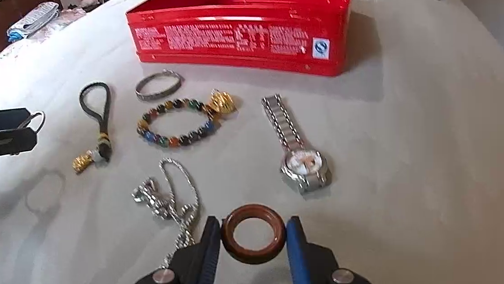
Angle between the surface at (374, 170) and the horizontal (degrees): 0
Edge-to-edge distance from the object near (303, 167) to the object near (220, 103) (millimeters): 24
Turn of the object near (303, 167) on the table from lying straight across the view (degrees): 82
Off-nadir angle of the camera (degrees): 44
